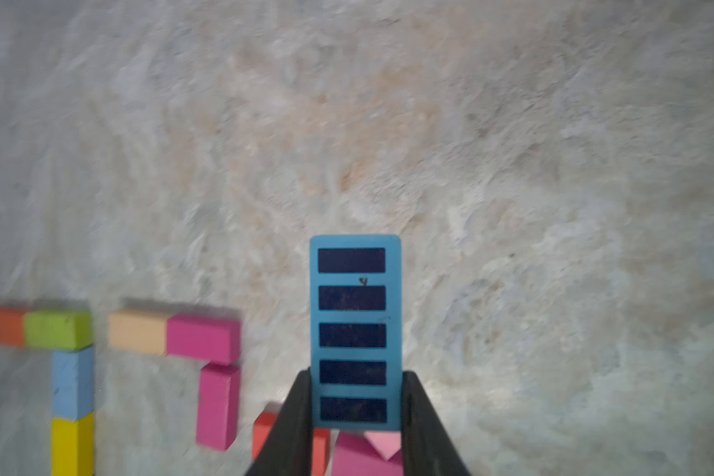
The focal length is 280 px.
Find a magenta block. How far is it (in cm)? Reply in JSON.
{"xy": [202, 337], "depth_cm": 22.9}
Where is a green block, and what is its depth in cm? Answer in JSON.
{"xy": [57, 329], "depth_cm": 25.7}
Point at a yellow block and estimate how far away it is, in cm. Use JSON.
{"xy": [73, 433], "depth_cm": 25.7}
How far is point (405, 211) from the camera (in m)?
0.21
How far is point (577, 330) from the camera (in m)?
0.19
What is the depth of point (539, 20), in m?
0.19
